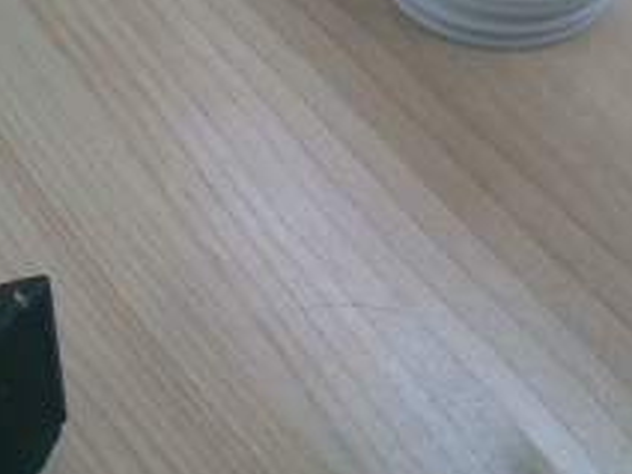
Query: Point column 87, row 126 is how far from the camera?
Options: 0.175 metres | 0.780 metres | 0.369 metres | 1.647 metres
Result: 0.175 metres
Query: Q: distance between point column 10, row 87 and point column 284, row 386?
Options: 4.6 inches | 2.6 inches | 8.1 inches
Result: 4.6 inches
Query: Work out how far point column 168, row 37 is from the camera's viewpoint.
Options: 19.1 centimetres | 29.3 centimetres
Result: 19.1 centimetres
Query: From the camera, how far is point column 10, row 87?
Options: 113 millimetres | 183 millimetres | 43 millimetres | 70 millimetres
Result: 183 millimetres
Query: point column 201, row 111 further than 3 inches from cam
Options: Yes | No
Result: Yes
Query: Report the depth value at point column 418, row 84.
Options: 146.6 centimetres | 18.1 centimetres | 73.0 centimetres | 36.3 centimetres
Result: 18.1 centimetres
